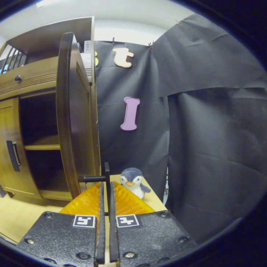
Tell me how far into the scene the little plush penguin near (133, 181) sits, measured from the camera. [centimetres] Roughly 47.7 cm
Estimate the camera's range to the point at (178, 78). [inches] Roughly 28.3 in
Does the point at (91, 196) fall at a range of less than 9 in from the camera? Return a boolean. True
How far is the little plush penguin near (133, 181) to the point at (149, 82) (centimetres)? Roughly 91.5 cm
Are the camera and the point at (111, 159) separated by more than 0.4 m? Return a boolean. True
